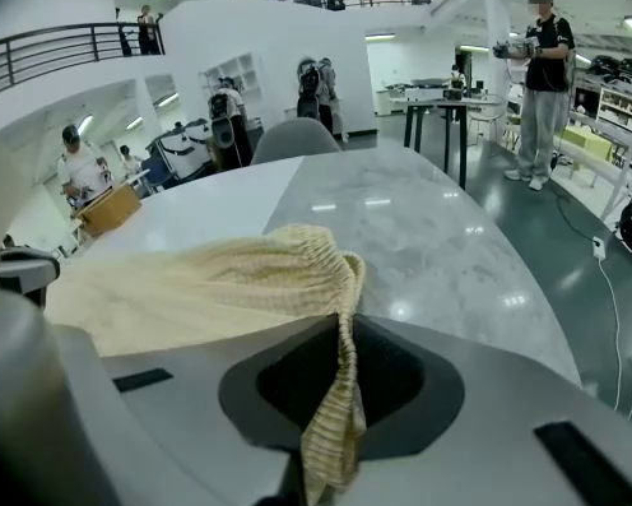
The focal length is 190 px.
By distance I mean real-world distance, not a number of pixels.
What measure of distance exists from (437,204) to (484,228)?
61 mm

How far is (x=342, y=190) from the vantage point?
0.850 feet

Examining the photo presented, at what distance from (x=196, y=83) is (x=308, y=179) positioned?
452.5cm

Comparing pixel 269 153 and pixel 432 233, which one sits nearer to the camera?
pixel 432 233

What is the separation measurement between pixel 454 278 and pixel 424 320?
0.04 m

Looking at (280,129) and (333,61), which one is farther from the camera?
(333,61)

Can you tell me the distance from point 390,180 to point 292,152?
0.50m

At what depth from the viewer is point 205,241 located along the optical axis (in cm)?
26.0

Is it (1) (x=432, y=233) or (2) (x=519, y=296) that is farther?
(1) (x=432, y=233)

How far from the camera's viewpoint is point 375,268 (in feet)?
0.52

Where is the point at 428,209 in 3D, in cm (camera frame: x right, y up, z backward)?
(12.6, 4.6, -18.7)

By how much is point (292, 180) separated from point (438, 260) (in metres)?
0.27

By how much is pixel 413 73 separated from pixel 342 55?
10.133 ft

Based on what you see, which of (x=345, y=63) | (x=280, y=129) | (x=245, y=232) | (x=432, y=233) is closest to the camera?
(x=432, y=233)

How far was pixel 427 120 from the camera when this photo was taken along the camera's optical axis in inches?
130.62

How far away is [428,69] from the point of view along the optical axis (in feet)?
10.56

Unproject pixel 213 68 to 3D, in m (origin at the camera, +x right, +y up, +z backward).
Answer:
(-2.042, 3.190, -2.382)

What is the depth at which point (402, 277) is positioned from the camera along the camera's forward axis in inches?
5.71

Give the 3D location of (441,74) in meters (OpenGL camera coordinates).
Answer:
(3.359, 4.923, -3.204)

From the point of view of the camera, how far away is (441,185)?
21.1 cm

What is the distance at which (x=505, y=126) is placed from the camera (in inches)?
60.59

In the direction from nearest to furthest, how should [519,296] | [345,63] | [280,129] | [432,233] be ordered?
1. [519,296]
2. [432,233]
3. [280,129]
4. [345,63]

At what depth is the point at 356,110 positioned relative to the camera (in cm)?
274.5
